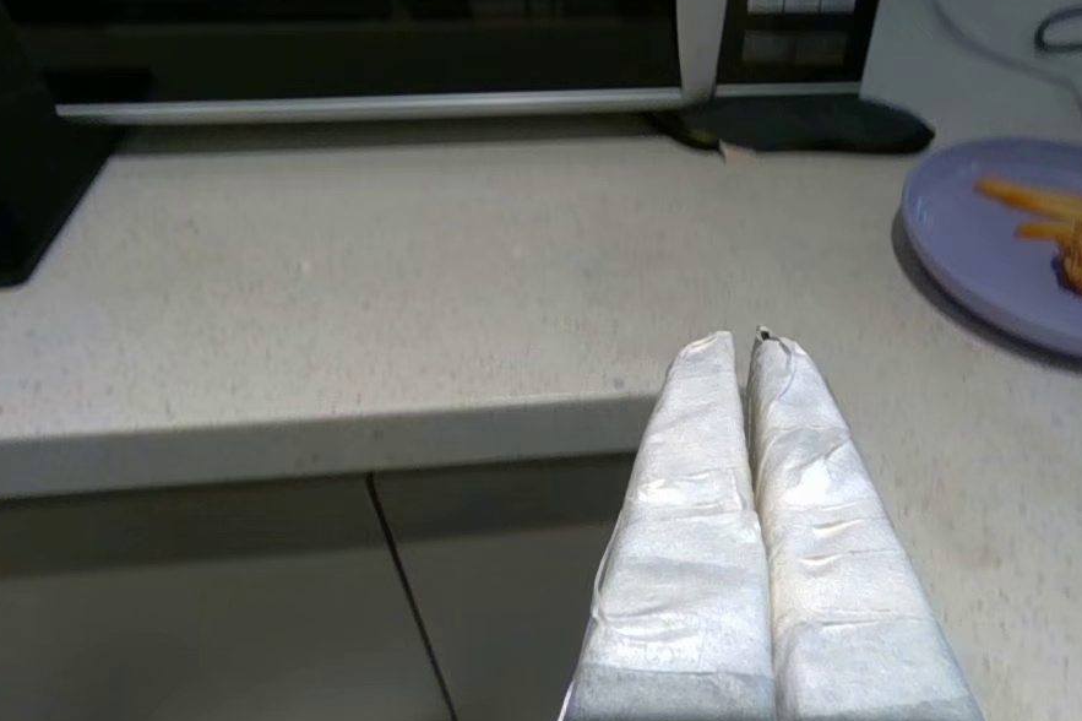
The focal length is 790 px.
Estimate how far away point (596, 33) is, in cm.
46.5
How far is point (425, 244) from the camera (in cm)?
43.5
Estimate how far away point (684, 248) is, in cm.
44.1
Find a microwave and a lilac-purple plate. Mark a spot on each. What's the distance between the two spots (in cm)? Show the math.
Microwave: pixel (170, 42), depth ≈ 42.8 cm
Lilac-purple plate: pixel (993, 269), depth ≈ 43.9 cm
Gap in the image plane ≈ 46.8 cm
Depth gap = 43.9 - 42.8 = 1.1 cm
Total distance = √(gap in the image plane² + depth gap²) = √(46.8² + 1.1²) = 46.8 cm
